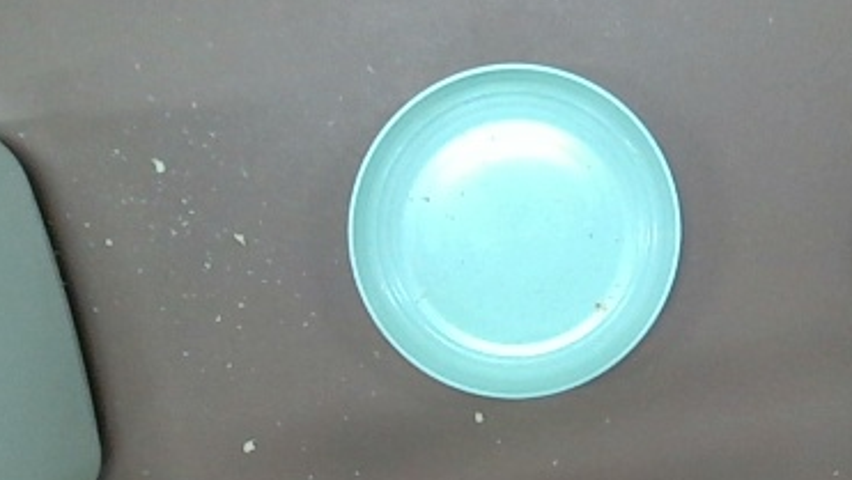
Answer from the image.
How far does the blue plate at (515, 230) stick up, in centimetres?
approx. 1.6 cm

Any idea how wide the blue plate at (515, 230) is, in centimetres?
approx. 19.7 cm

